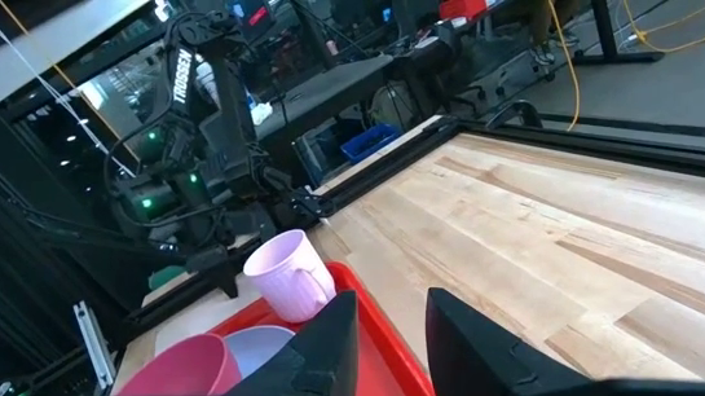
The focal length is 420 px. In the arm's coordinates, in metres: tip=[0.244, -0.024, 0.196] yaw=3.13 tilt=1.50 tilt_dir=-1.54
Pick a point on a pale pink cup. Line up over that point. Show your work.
Pale pink cup: at (285, 269)
Spot straight below the gripper: below the picture
Gap right in the picture ≈ -0.158 m
Gap up in the picture ≈ 0.315 m
Picture right, in the arm's axes = (cos(yaw), sin(yaw)) = (cos(3.13), sin(3.13)) = (-1.000, 0.012)
Picture up, in the arm's axes = (-sin(yaw), cos(yaw)) = (-0.012, -1.000)
Move = gap right × picture right + gap up × picture up = -0.158 × (-1.000, 0.012) + 0.315 × (-0.012, -1.000) = (0.154, -0.317) m
New position = tip + move = (0.244, -0.024) + (0.154, -0.317) = (0.398, -0.341) m
Length of the move = √(0.154² + (-0.317)²) = 0.352 m
Lined up before the move (within 0.02 m)? 0.352 ≥ 0.02, so no
